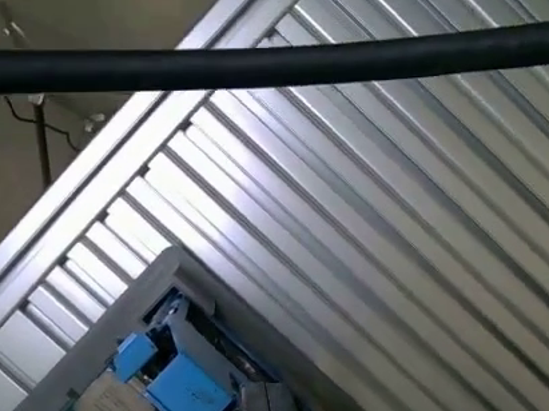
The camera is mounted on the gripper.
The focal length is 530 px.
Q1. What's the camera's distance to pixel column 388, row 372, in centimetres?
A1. From where the picture was taken, pixel column 388, row 372 is about 35.5 centimeters away.

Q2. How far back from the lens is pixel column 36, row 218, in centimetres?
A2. Pixel column 36, row 218 is at a depth of 33.4 centimeters.

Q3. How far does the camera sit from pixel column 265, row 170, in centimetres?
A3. Pixel column 265, row 170 has a depth from the camera of 35.1 centimeters.

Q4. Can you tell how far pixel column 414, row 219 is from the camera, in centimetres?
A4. The scene depth at pixel column 414, row 219 is 35.9 centimeters.

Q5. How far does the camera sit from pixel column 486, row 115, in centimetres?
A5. The depth of pixel column 486, row 115 is 36.6 centimeters.

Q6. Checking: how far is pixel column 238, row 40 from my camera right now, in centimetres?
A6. Pixel column 238, row 40 appears at a camera distance of 35.1 centimeters.

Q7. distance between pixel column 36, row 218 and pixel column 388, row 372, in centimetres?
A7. The vector from pixel column 36, row 218 to pixel column 388, row 372 has a length of 25.7 centimeters.

